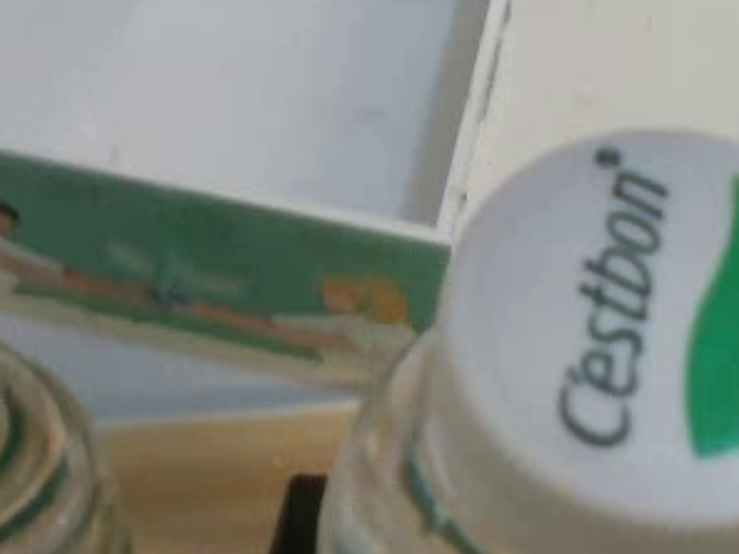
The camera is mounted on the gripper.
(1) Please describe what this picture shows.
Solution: The picture shows a close, blurry view of a bottle with a white C'estbon cap, part of another rounded object at the lower left, and an open white box with an illustrated green side.
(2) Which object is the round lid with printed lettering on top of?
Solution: A bottle
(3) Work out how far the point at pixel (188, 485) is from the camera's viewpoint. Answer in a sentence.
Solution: The point at pixel (188, 485) sits about 0.405m away.
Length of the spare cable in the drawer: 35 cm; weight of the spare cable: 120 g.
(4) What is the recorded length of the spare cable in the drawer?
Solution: 35 cm
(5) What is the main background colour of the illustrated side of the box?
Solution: Green
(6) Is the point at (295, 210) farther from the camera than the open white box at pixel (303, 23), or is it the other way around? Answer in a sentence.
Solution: The open white box at pixel (303, 23) lies farther out.
